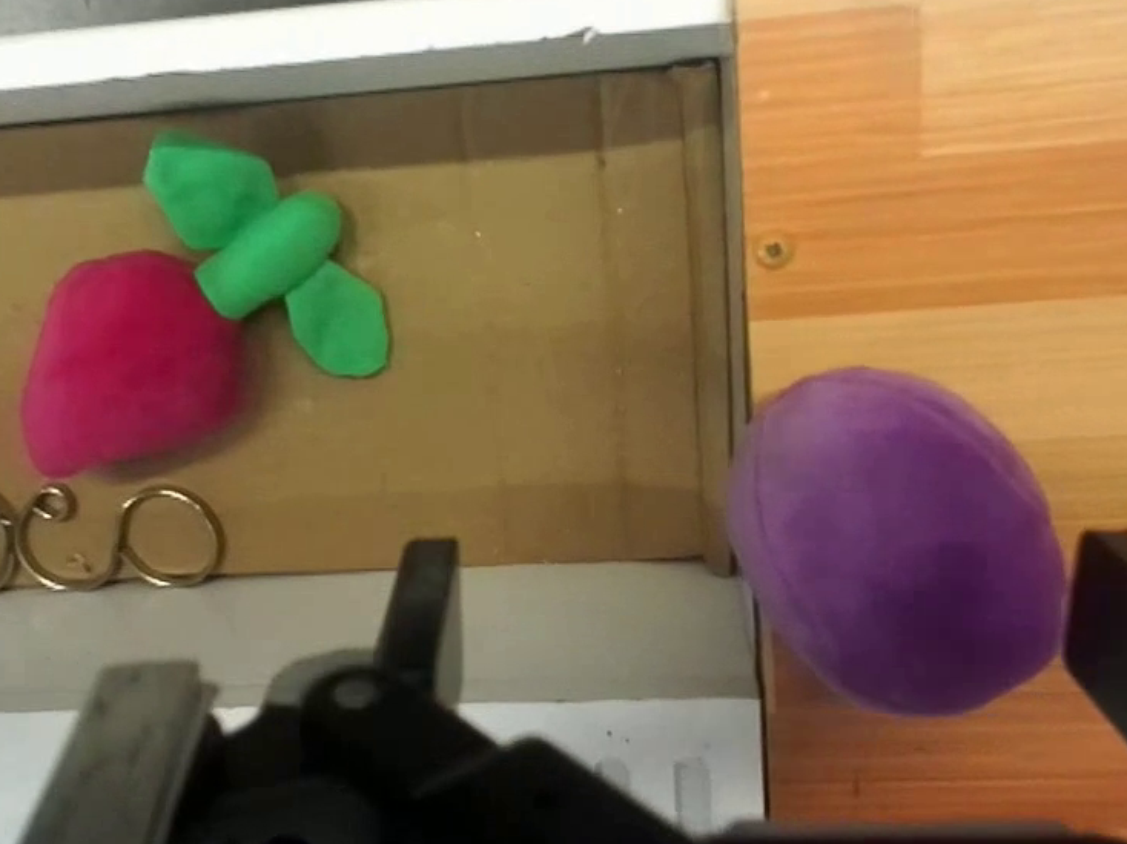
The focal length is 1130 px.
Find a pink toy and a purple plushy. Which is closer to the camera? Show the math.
Pink toy: at (132, 365), depth ≈ 32.5 cm
Purple plushy: at (892, 540), depth ≈ 21.3 cm
Compare the depths: 21.3 < 32.5
Closer: purple plushy
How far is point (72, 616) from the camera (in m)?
0.38
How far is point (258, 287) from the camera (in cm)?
33.6
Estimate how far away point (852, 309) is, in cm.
24.7
